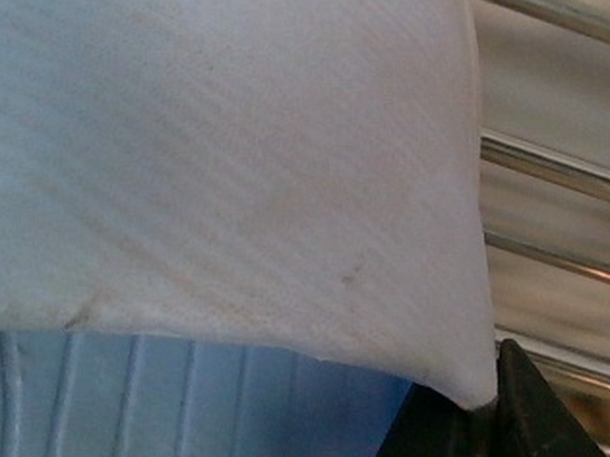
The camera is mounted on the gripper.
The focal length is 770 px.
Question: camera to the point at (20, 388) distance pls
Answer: Close to 12.2 cm.

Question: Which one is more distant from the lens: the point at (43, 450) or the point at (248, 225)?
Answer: The point at (43, 450) is further.

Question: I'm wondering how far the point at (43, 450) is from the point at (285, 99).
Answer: Roughly 7.1 cm.

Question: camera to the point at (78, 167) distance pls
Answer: That's 7.2 cm.

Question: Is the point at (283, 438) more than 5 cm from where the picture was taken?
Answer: Yes

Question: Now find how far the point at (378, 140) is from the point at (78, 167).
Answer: I'd say 3.1 cm.

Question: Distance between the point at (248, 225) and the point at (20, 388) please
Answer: Around 6.6 cm, point to point.

